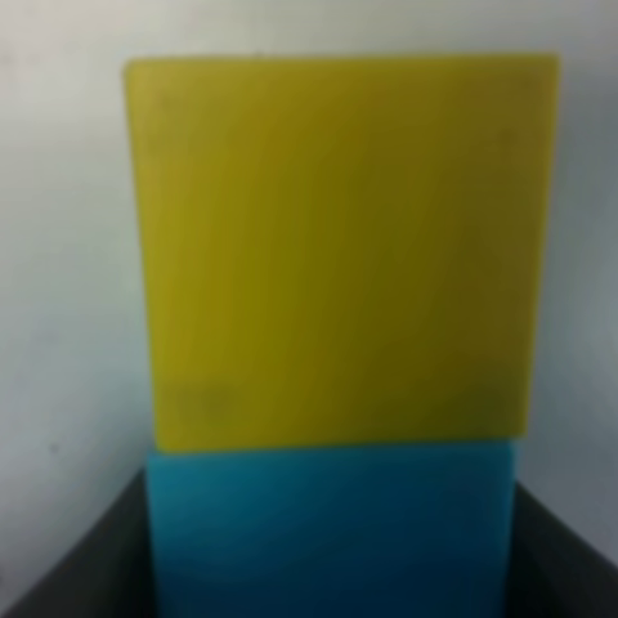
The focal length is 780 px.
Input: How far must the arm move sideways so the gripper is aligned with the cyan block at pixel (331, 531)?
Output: 3 millimetres right
